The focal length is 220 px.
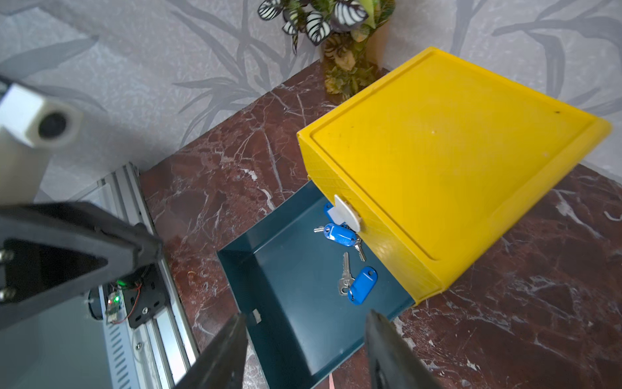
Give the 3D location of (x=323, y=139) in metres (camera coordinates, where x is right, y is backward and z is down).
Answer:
(0.013, -0.236, -0.054)

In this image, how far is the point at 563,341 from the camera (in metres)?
0.301

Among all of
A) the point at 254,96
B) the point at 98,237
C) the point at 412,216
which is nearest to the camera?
the point at 98,237

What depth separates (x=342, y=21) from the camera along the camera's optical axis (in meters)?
0.371

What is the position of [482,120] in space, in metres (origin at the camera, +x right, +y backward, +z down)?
(0.164, -0.217, -0.066)

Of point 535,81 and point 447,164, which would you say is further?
point 535,81

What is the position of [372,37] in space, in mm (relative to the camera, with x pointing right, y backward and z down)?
(130, -480, -313)

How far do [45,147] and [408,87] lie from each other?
1.066 feet

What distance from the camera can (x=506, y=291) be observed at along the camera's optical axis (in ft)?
1.104

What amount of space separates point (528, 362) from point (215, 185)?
23.49 inches

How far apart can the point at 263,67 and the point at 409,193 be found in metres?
0.656

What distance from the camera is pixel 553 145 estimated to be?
194 millimetres

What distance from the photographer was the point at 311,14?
408 millimetres

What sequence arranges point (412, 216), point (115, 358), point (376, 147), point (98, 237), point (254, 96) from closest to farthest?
point (98, 237) → point (412, 216) → point (376, 147) → point (115, 358) → point (254, 96)

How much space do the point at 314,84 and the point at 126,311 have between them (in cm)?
65.3

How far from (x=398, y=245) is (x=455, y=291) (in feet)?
0.810

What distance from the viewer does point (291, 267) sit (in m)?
0.329

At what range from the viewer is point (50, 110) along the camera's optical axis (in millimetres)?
146

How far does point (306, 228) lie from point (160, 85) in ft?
1.715

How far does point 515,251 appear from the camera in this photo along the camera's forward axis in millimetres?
361

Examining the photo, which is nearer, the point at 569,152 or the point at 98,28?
the point at 569,152

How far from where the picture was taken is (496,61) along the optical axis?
46.3 centimetres

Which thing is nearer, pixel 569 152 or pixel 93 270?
pixel 93 270
